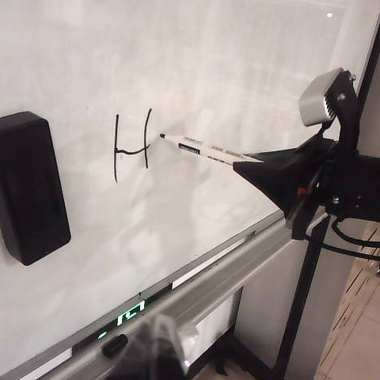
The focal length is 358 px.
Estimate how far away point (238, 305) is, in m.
1.69
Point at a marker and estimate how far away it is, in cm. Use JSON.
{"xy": [199, 146], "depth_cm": 40.9}
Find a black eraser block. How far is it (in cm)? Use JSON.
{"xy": [21, 186], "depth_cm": 28.2}
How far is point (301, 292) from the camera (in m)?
1.37
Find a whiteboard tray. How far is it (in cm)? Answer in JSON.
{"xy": [228, 273], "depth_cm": 65.9}
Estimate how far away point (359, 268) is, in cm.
138.8
